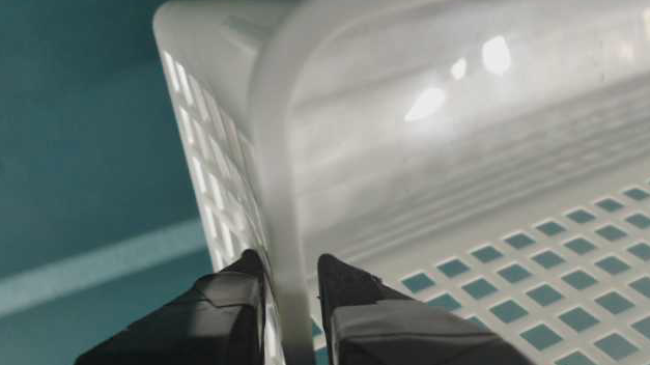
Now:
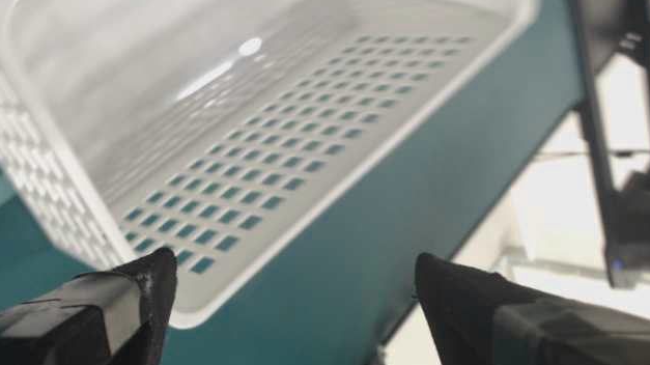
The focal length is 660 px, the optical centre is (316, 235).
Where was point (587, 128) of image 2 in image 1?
out of view
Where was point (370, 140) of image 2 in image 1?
out of view
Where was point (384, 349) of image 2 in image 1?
out of view
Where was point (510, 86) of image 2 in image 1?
out of view
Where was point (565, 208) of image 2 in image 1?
out of view
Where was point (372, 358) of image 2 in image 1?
out of view
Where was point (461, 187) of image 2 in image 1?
out of view
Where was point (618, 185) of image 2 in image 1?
out of view
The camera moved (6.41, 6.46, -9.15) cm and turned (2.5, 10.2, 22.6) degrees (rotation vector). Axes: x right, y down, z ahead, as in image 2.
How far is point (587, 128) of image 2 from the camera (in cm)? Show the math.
Match in image 1: out of view, so can't triangulate
Estimated depth ≈ 71.4 cm
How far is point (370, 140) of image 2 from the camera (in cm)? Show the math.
Match in image 1: out of view, so can't triangulate
Estimated depth ≈ 32.2 cm
